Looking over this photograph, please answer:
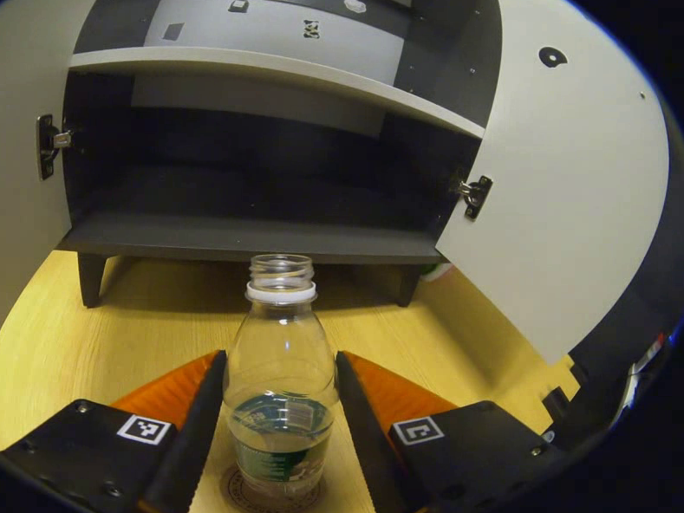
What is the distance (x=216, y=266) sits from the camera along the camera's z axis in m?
0.37

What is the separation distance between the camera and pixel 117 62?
0.343 feet

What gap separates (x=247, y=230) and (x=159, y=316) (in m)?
0.16

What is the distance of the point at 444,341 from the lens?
37.6cm

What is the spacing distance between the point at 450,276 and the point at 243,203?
43.1 cm

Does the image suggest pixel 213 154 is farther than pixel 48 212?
Yes

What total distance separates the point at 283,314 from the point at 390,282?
0.37 metres

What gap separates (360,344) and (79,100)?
16.86 inches

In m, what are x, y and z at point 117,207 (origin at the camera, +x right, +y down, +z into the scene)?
(-0.238, -0.058, 0.221)

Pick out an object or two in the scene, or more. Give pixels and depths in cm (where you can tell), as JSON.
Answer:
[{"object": "clear uncapped plastic bottle", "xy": [281, 376]}, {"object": "round coaster", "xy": [270, 507]}, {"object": "cabinet", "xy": [248, 237], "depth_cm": 25.5}, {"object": "table", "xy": [120, 341], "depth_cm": 21.4}]

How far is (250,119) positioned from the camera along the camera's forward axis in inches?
15.21

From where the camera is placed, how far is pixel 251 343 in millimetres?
116

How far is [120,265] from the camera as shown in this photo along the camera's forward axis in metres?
0.30

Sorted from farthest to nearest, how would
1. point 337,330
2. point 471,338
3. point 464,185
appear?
1. point 471,338
2. point 337,330
3. point 464,185

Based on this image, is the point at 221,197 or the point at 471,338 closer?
the point at 221,197

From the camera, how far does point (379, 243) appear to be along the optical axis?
0.32m

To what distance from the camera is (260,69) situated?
169 mm

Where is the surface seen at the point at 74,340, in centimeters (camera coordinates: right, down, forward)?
(-27.9, 11.6, 18.2)
